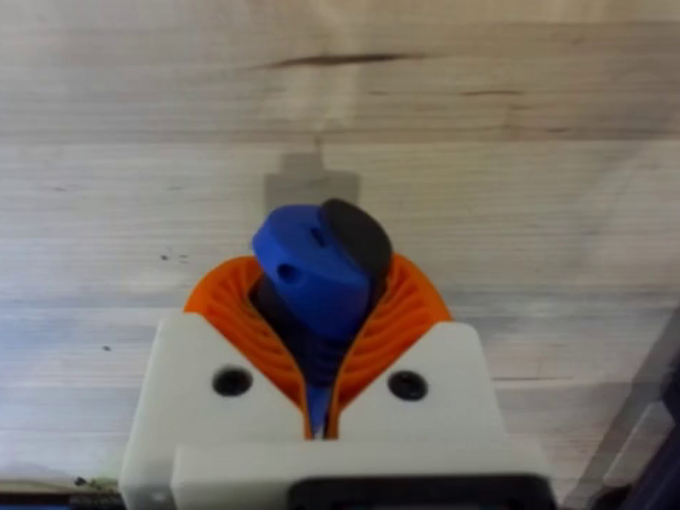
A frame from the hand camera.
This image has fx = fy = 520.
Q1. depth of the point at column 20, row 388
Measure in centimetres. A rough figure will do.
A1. Somewhere near 29cm.

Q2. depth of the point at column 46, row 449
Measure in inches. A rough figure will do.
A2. Around 13in.

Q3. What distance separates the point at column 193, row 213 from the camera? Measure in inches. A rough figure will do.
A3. The camera is 10in from the point at column 193, row 213.

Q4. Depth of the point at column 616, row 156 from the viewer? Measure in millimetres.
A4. Estimated at 239mm.

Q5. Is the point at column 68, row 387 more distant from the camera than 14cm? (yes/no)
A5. Yes.

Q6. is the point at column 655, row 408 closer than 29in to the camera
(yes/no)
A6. Yes.

